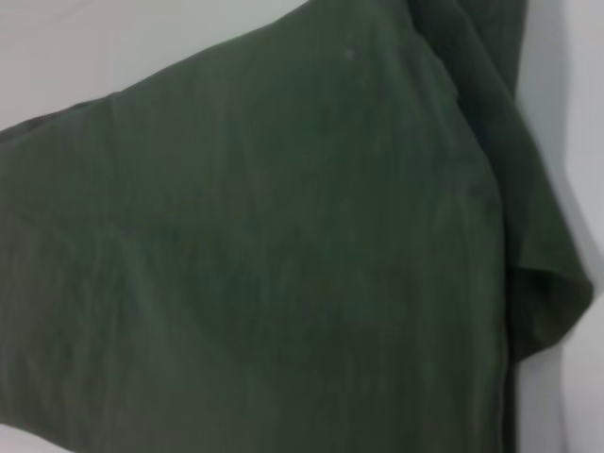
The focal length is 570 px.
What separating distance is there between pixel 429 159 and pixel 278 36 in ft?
0.416

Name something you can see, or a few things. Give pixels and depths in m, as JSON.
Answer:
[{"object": "shirt", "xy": [264, 254], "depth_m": 0.300}]

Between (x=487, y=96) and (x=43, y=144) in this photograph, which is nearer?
(x=487, y=96)

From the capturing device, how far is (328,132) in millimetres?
291

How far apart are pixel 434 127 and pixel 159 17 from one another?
238 millimetres

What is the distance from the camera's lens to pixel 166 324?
334 mm

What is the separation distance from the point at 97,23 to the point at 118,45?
1.60 inches

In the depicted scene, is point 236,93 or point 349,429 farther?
point 236,93

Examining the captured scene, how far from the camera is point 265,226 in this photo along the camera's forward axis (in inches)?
11.95

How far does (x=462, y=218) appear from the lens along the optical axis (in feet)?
0.781

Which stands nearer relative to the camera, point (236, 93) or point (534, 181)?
point (534, 181)

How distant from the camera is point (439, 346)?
0.771 feet

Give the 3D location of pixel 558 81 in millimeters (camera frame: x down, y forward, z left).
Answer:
(-58, 230, -100)

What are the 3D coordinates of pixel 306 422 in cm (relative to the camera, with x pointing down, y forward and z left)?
(9.0, 26.5, 0.1)

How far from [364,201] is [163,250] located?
0.461ft

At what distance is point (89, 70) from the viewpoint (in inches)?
17.28

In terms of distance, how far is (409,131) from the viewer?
26.3 centimetres

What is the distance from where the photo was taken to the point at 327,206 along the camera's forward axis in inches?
11.11
